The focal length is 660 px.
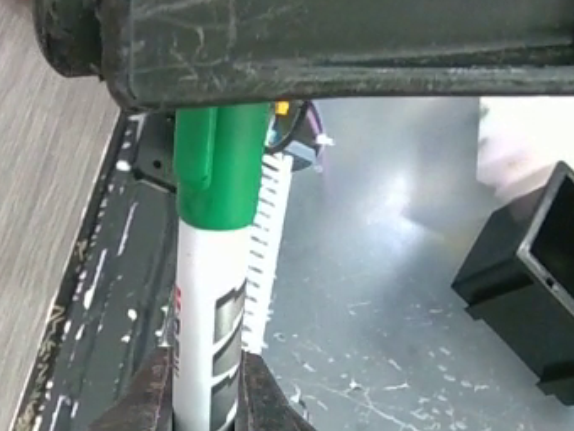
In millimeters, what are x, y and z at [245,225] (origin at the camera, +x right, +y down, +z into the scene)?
(-6, 2, 91)

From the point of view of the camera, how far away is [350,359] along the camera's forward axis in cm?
47.1

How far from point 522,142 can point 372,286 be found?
188mm

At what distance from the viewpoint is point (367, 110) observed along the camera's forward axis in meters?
0.59

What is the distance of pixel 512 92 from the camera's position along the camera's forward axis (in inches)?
3.49

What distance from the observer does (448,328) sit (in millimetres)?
531

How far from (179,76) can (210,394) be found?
0.05m

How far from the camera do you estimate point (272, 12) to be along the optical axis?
6.8 centimetres

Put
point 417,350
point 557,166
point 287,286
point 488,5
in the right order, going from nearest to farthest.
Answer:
1. point 488,5
2. point 287,286
3. point 417,350
4. point 557,166

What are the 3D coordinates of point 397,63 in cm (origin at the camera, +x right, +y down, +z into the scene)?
(1.2, -1.7, 8.0)

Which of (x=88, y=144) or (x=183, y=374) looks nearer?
(x=183, y=374)

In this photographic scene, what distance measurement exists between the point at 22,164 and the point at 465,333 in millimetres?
356

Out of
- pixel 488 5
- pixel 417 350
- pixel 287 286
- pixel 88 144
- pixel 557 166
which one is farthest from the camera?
pixel 557 166

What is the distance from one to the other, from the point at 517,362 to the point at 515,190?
0.15 m

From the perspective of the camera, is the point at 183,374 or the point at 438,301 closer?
the point at 183,374

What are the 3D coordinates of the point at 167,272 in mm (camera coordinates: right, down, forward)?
(-77, 37, 421)

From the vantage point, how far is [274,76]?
7.0 cm

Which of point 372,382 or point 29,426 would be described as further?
point 372,382

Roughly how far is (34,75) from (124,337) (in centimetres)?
18.3

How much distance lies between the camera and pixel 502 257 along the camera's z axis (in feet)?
1.67

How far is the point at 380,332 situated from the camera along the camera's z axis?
49.6 cm

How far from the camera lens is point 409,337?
0.51 metres
